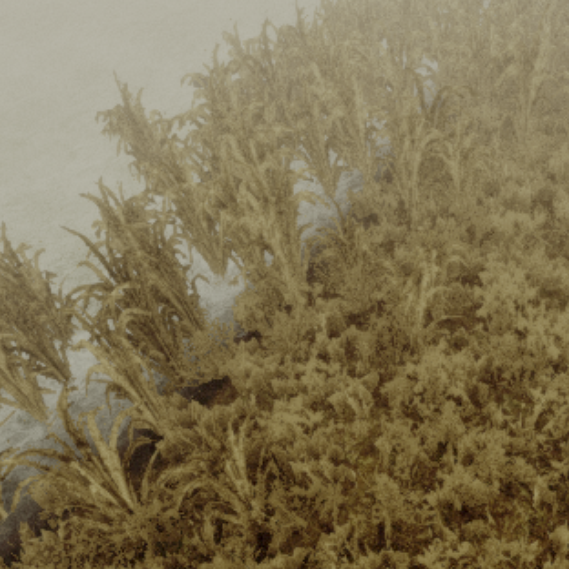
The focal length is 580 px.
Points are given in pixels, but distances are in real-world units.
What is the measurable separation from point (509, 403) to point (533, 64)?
4324mm

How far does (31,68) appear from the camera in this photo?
15.9 metres

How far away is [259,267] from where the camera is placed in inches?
243

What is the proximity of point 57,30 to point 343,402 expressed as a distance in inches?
654

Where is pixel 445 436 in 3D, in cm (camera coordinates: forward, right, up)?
(499, 144, -134)

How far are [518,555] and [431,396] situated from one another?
59.9 inches

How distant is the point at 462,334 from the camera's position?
19.2ft

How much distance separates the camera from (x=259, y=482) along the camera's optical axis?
453 centimetres

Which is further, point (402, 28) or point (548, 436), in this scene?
point (402, 28)

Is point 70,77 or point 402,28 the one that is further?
point 70,77

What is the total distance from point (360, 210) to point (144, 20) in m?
12.6

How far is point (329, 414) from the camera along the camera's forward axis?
5.53m

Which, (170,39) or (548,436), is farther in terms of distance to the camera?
(170,39)

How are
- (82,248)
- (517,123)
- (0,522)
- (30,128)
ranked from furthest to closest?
(30,128)
(82,248)
(517,123)
(0,522)

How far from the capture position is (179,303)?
619cm

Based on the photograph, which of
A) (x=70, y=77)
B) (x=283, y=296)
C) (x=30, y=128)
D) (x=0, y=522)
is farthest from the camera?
(x=70, y=77)

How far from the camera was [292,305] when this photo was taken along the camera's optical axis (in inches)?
265

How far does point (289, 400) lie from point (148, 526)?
1.76 metres

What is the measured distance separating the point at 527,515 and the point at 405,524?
38.0 inches

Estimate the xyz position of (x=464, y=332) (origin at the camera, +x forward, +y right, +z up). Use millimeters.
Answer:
(5719, 1834, -492)

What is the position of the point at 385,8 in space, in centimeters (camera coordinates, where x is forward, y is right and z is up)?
(988, 177, 469)

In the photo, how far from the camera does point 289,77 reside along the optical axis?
31.7 feet

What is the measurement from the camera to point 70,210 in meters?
10.3
